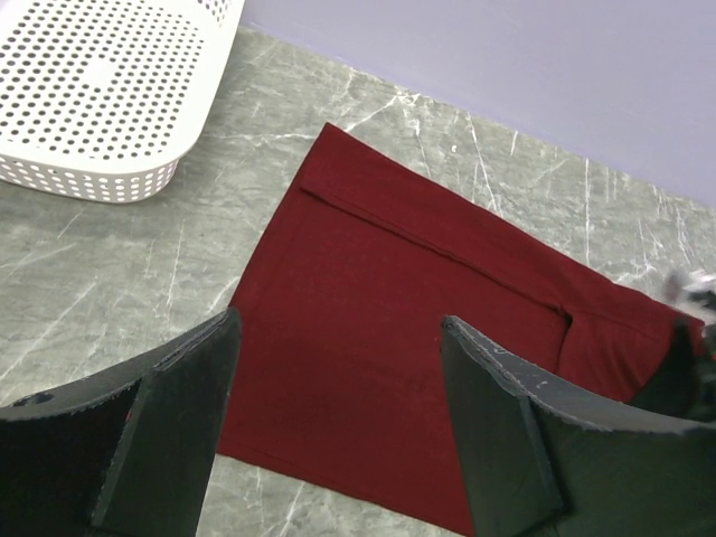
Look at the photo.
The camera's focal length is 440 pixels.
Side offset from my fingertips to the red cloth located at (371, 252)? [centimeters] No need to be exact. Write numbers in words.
Right: two centimetres

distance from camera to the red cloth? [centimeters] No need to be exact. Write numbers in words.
Forty-eight centimetres

